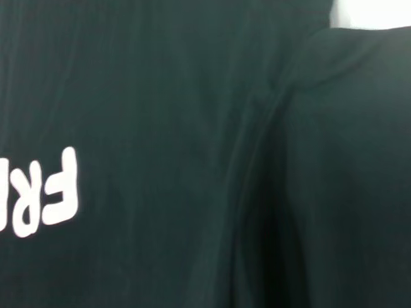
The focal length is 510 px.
Operator: Say which is nearer to the lens: the lettering at column 43, row 193 or the point at column 268, row 228.
Robot: The point at column 268, row 228
Operator: How much more distant than the sleeve at column 392, row 205 is the point at column 77, row 6? Round it. Spell it out.
Robot: Seventeen centimetres
Operator: Tell me the distance from the camera to the point at column 291, row 251. Round it. Spell it out.
Robot: Twenty-three centimetres
Operator: If I'm looking through this camera, how far away is the point at column 294, row 306? Round it. Spell it out.
Robot: Twenty-two centimetres
Operator: What depth does the camera see the point at column 27, row 204 at? Round it. Spell it out.
Robot: Thirty-six centimetres
Operator: Guess how far the point at column 34, row 91 is from the lens. Round it. Spell it out.
Robot: Thirty-eight centimetres
Operator: what depth is the point at column 189, row 170 at
Round it. Spell it out.
Robot: Twenty-seven centimetres
